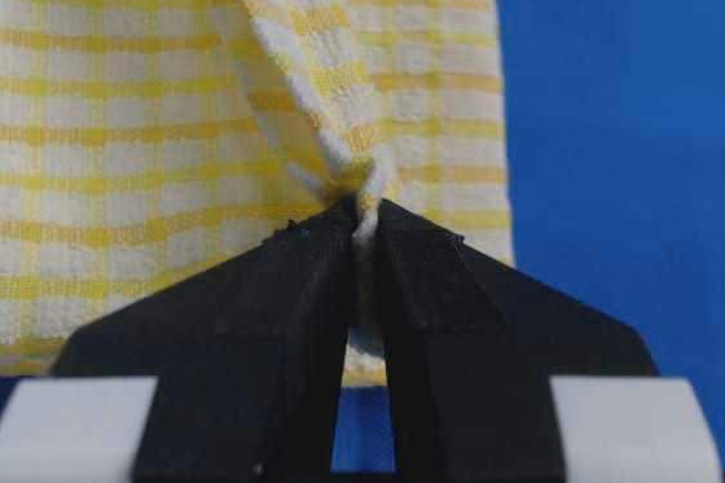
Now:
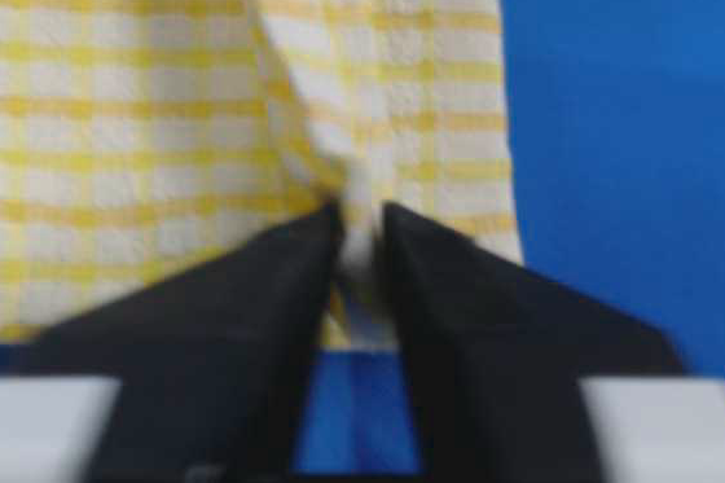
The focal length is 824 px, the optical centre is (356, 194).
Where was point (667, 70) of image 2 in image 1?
[655, 130]
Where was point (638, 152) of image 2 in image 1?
[629, 205]
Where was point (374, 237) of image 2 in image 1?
moved
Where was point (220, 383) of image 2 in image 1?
on the gripper
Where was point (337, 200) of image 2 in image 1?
moved
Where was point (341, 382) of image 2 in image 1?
[350, 418]
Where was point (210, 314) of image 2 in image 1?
on the gripper
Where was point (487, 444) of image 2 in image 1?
on the gripper
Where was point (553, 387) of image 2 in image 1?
on the gripper
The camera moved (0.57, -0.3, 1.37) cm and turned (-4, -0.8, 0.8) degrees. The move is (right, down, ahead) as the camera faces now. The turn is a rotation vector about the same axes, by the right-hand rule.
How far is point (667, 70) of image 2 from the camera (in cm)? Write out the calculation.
Same point in image 1: (655, 130)
Lens distortion: small
Corrected for the turn = (655, 130) rotated by (4, 0.8, -0.8) degrees = (669, 67)
Shift in y = 67 − 70 = -3 px, too small to triangulate
Depth by eye ≈ 23.3 cm
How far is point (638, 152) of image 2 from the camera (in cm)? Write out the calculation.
Same point in image 1: (629, 205)
Lens distortion: small
Corrected for the turn = (629, 205) rotated by (4, 0.8, -0.8) degrees = (642, 143)
Shift in y = 143 − 152 = -9 px, too small to triangulate
Depth by eye ≈ 22.5 cm
